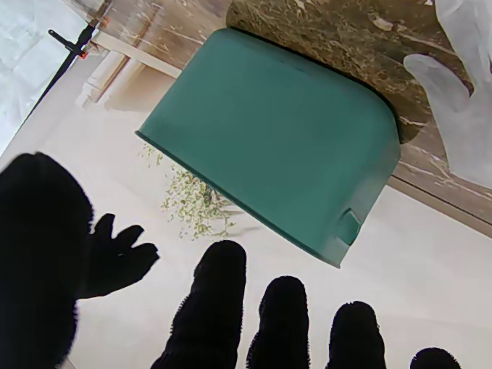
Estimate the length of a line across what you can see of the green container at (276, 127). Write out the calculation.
Physical span ~ 14.3 cm
Opposite edges: (235, 203), (327, 69)
Span in pixels = sqrt((327 - 235)**2 + (203 - 69)**2) = 163 px
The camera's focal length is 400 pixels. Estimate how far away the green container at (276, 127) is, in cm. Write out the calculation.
Depth = focal length * physical span / span in pixels = 400 * 14.3 / 163 = 35.1 cm
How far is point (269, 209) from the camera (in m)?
0.34
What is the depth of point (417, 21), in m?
0.23
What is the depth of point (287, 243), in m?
0.69
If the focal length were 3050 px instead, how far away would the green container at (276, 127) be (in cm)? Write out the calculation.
Depth = focal length * physical span / span in pixels = 3050 * 14.3 / 163 = 267.6 cm
